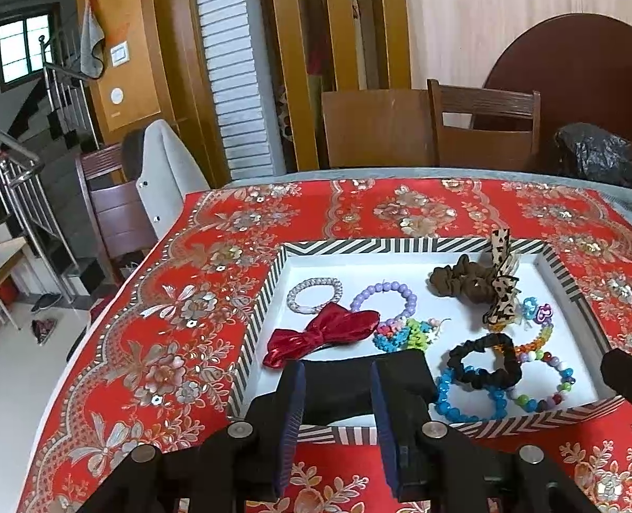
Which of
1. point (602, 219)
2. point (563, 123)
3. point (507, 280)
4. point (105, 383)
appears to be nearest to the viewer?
point (507, 280)

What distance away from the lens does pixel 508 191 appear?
0.521 meters

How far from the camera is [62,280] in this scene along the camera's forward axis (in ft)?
5.711

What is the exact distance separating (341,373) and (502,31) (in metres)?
1.267

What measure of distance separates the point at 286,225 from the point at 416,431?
0.449 meters

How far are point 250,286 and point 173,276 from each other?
133mm

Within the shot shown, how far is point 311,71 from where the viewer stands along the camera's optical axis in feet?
3.451

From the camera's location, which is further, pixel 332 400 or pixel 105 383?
pixel 105 383

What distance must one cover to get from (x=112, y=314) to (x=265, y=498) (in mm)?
425

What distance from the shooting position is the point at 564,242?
378 mm

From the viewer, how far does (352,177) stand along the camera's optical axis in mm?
646

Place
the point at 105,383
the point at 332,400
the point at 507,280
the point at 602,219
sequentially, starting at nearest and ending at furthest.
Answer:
the point at 332,400, the point at 507,280, the point at 105,383, the point at 602,219

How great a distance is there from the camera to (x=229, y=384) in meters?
0.275

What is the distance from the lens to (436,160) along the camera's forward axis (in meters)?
0.936

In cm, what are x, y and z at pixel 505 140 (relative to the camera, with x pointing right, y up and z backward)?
(59.2, 38.6, -85.9)

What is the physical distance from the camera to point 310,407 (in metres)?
0.214

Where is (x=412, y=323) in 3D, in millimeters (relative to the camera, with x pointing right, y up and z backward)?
(89, -62, -286)

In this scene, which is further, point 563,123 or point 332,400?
point 563,123

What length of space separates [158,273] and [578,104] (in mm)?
1403

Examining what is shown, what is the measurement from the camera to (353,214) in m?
0.504

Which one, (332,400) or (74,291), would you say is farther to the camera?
(74,291)

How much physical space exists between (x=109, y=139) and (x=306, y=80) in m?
0.824

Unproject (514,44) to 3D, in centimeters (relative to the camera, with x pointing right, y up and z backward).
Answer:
(68.5, 79.2, -81.4)
